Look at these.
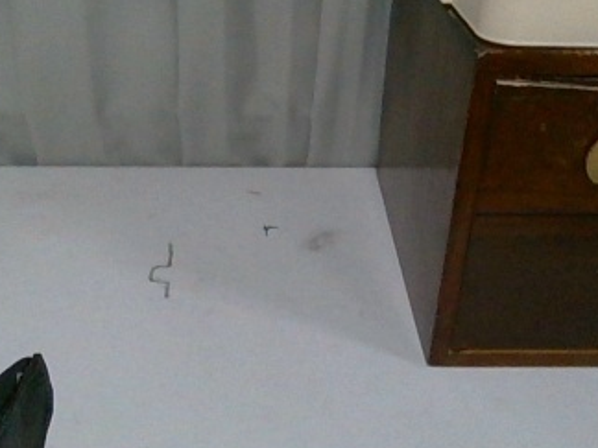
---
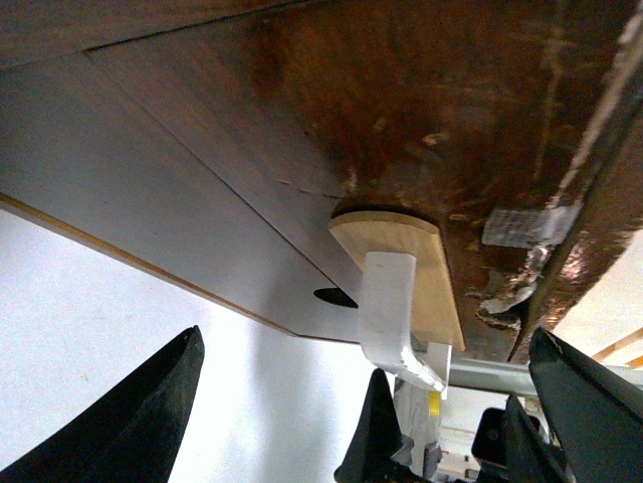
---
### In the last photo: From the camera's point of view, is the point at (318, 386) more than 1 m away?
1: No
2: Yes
1

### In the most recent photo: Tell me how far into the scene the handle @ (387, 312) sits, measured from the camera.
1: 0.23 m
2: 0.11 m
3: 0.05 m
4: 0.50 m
2

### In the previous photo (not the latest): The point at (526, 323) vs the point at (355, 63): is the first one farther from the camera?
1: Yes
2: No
2

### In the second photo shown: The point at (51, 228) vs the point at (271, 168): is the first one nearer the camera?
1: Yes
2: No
2

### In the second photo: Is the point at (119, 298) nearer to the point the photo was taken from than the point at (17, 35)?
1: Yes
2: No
2

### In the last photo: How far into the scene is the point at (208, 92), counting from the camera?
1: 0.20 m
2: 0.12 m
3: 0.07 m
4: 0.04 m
3

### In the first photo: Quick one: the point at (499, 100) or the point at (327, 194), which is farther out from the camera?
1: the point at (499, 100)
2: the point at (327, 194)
2

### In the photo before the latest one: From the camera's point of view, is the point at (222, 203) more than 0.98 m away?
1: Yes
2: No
2

